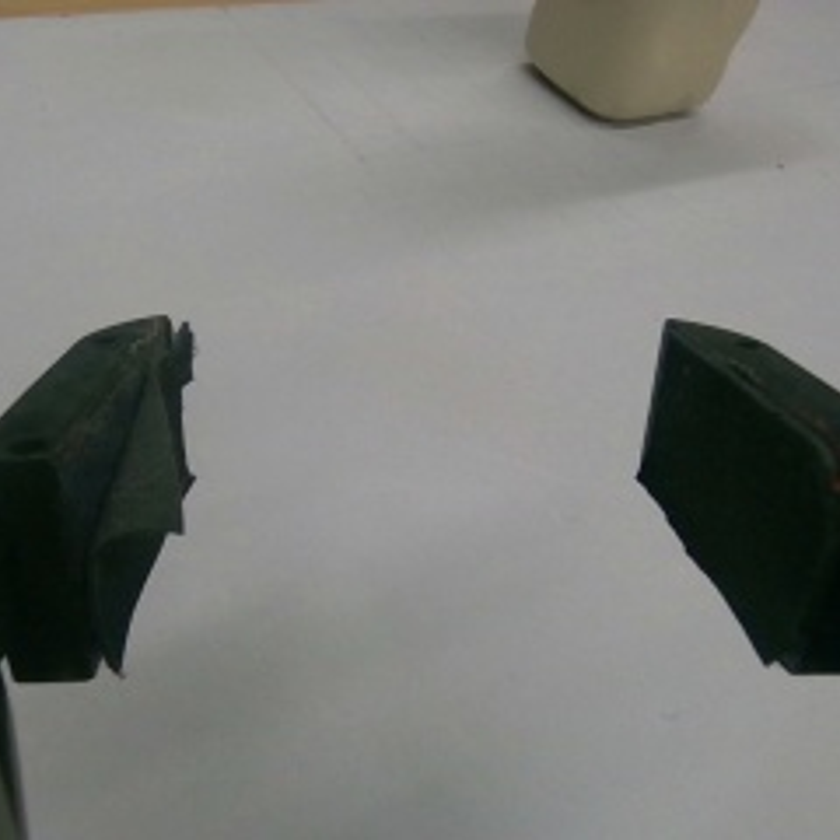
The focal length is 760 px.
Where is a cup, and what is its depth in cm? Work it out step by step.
Location: (642, 54)
Edges: (530, 61), (726, 61)
Span in pixels = 726 - 530 = 196 px
Real span ~ 9.2 cm
Distance = focal length * real span / span in pixels = 760 * 9.2 / 196 = 35.7 cm
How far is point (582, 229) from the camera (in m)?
0.305
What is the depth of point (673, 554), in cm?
20.4
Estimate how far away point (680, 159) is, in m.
0.358
